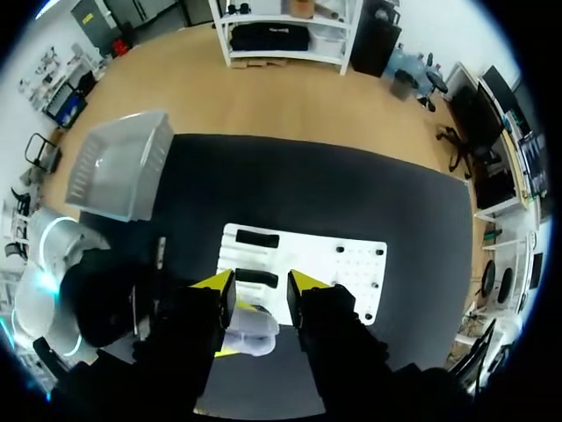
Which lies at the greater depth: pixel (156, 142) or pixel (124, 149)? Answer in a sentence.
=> Pixel (124, 149) sits farther back.
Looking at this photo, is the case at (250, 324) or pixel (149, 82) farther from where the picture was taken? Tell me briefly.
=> Pixel (149, 82), by depth.
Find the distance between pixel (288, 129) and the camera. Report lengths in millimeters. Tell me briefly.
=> Around 1253 millimeters.
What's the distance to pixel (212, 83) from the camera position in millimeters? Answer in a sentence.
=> The depth is 1427 millimeters.
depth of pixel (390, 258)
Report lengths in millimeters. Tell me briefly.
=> Estimated at 289 millimeters.
